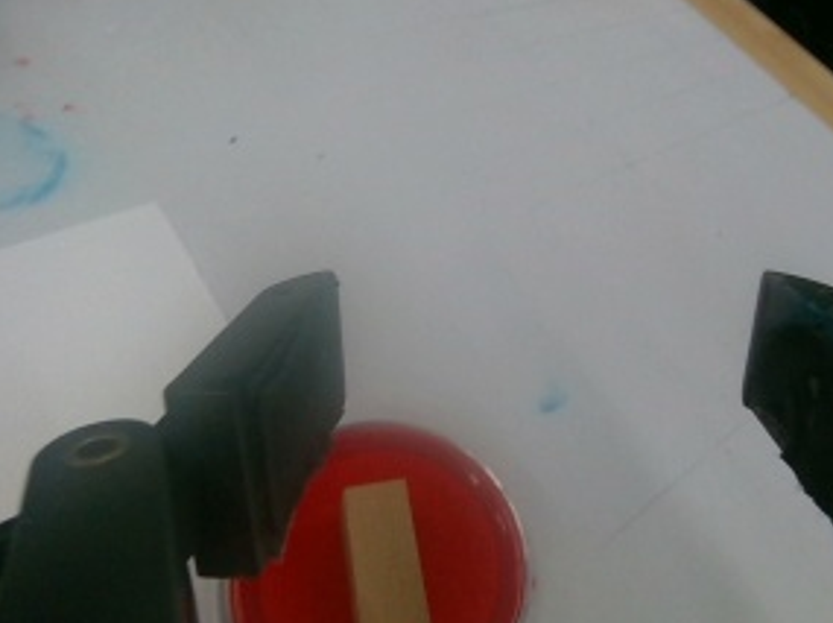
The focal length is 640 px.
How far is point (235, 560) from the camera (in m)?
0.070
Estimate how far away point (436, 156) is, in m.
0.268
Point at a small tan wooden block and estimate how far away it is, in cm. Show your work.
Pixel: (381, 551)
Edge pixels: (352, 569), (419, 558)
Span in pixels = sqrt((419 - 352)^2 + (569 - 558)^2) = 68 px
Actual span ≈ 1.5 cm
Depth = focal length * actual span / span in pixels = 640 * 1.5 / 68 = 14.1 cm
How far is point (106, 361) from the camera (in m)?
0.185
